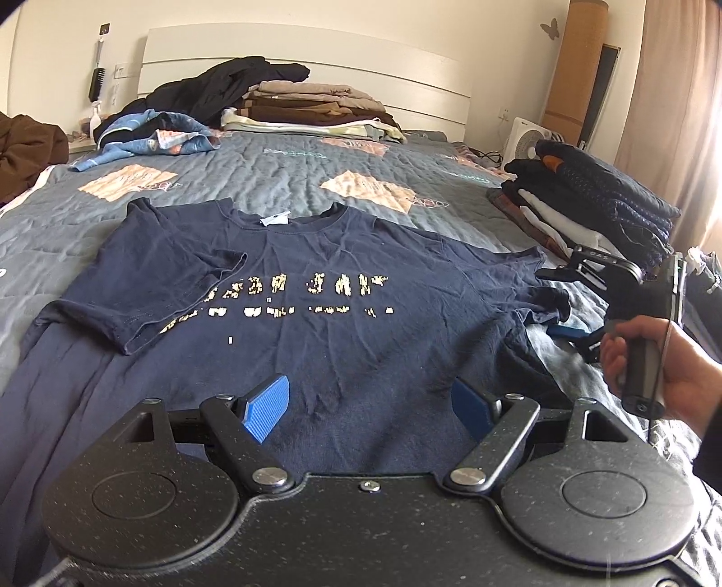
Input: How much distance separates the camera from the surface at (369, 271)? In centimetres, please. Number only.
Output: 39.9
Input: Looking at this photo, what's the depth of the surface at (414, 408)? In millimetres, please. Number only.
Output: 249
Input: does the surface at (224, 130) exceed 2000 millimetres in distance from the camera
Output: No.
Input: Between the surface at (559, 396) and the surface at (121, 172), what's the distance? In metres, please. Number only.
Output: 0.900
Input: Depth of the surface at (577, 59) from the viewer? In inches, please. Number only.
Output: 51.6
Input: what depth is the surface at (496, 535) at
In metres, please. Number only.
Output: 0.047
